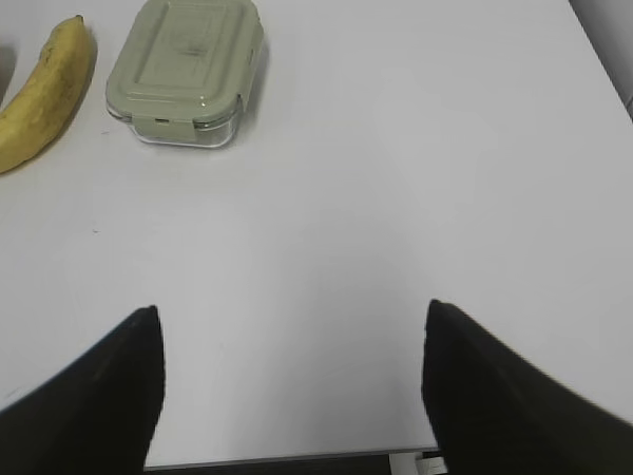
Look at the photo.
Calculate the tool-frame translation, excluding approach, that aligns the gripper with the lunch box at (186, 69).
(1) left by 7cm, up by 2cm
(2) right by 7cm, up by 2cm
(3) right by 7cm, down by 2cm
(4) left by 7cm, down by 2cm
1

What distance is the lunch box at (186, 69) from the camera at?
(1) 39cm
(2) 19cm
(3) 81cm
(4) 166cm
1

